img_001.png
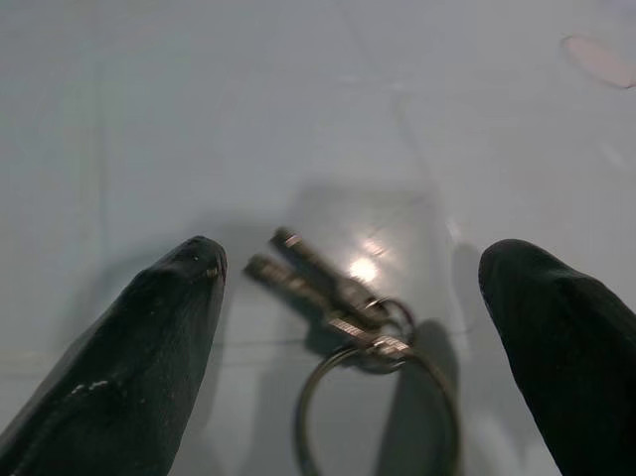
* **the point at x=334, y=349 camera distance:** 10.5 cm
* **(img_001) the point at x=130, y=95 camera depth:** 13.5 cm
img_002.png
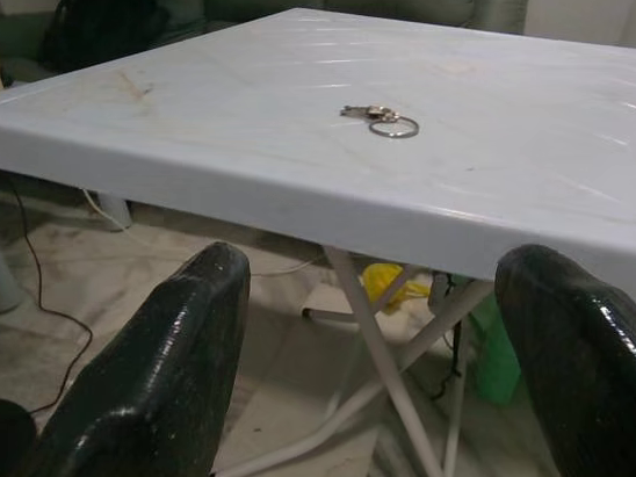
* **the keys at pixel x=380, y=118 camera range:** 37.5 cm
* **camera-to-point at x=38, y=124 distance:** 35.0 cm
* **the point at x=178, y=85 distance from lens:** 43.7 cm
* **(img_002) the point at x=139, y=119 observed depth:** 35.9 cm
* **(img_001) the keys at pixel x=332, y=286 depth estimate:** 11.1 cm
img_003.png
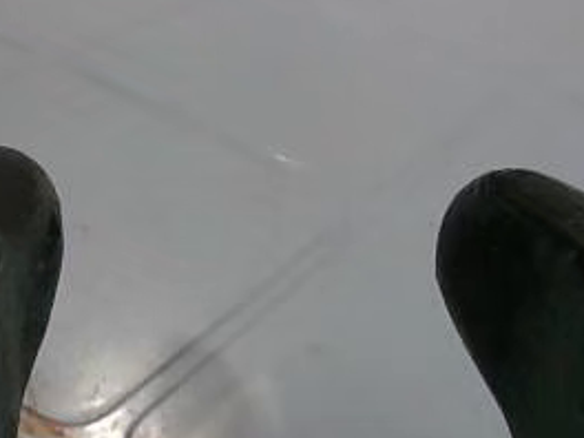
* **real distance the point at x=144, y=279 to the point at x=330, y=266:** 4.7 cm
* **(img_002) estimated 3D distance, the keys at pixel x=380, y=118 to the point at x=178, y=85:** 19.3 cm
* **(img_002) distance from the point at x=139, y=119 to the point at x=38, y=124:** 7.0 cm
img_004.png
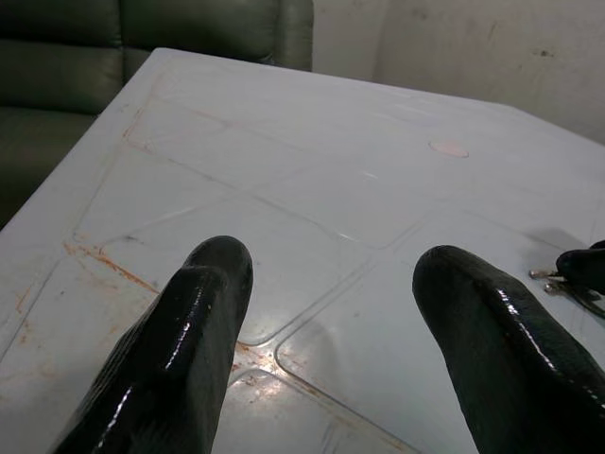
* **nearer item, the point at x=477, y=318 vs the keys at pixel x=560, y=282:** The point at x=477, y=318
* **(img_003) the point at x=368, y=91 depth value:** 30.8 cm
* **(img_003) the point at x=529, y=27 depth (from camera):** 39.0 cm
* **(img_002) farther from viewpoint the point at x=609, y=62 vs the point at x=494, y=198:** The point at x=609, y=62
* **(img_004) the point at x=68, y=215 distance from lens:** 22.5 cm
